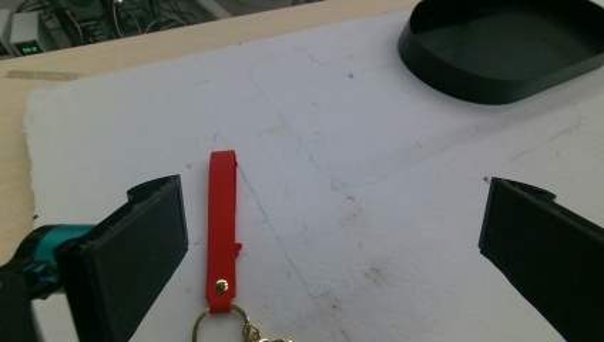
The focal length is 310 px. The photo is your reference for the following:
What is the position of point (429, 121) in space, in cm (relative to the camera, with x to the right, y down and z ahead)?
(11.6, -4.5, 28.1)

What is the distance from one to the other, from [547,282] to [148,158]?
237mm

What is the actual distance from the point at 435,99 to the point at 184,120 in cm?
23.4

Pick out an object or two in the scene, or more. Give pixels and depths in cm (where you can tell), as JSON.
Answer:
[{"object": "red strap keychain", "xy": [221, 228], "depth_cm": 19.4}, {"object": "gold ring", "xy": [214, 324]}]

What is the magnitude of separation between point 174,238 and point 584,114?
39.6 cm

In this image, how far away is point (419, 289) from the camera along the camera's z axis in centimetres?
19.0

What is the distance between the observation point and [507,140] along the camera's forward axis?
27.6 centimetres

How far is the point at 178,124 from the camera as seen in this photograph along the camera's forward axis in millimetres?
254

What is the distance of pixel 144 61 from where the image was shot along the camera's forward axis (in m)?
0.323

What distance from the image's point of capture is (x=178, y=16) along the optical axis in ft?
4.817

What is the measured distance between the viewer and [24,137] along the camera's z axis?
0.833 ft

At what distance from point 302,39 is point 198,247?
255mm

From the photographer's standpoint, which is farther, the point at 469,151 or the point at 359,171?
the point at 469,151

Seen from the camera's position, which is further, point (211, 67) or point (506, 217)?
point (211, 67)

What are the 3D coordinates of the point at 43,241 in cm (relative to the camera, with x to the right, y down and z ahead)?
(-5.9, 1.6, 7.0)

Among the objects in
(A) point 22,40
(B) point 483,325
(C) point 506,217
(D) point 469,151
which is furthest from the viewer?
(A) point 22,40

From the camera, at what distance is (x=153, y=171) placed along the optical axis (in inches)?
8.83

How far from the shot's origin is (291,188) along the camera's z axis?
0.741ft
